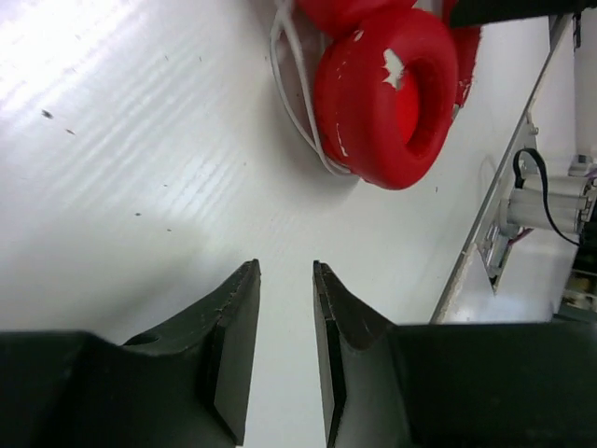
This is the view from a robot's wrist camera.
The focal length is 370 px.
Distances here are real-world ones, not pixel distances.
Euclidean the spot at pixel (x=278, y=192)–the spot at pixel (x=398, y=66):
8.2 cm
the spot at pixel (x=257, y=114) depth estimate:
17.2 cm
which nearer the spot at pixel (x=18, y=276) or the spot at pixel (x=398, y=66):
The spot at pixel (x=18, y=276)
